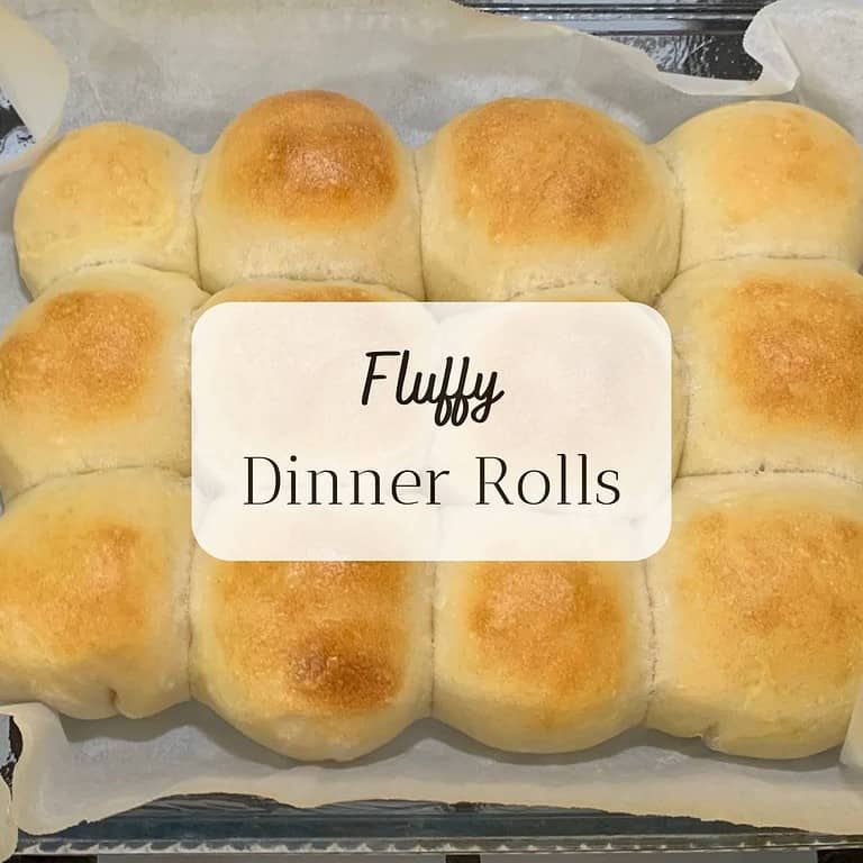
What is the distance between the camera and the dinner roll near x=543, y=205?
Around 47.2 cm.

Can the hand, opened 12 cm, get around the dinner roll near x=543, y=205? Return a boolean.
True

